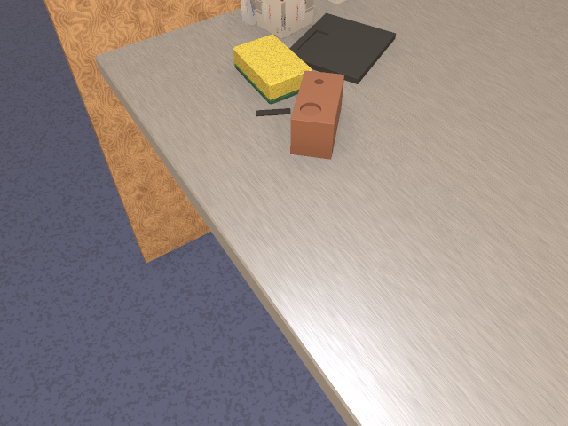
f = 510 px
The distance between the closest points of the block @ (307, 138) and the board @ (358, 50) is 56 mm.
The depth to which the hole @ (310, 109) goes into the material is 4 mm.
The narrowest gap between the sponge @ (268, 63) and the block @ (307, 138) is 21 mm.
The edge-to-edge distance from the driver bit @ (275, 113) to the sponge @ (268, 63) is 15 mm.
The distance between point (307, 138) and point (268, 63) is 142 mm.
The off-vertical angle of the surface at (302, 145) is 0 degrees.
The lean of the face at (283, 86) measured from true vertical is 1 degree.
